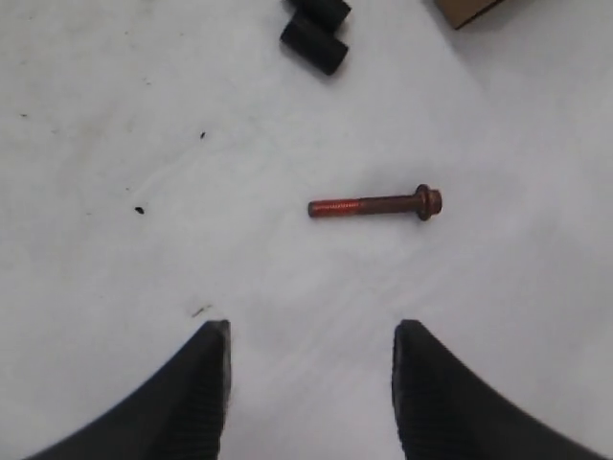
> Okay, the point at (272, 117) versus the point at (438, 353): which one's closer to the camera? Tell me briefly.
The point at (438, 353).
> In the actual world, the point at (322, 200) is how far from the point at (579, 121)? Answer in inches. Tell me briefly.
6.8 inches
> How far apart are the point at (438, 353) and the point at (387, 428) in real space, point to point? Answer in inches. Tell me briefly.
Approximately 8.1 inches.
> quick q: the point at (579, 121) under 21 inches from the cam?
yes
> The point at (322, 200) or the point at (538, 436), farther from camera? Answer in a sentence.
It would be the point at (322, 200).
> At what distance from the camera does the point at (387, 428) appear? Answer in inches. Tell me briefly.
Around 10.7 inches.
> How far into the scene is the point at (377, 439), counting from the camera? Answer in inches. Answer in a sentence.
It's roughly 10.7 inches from the lens.
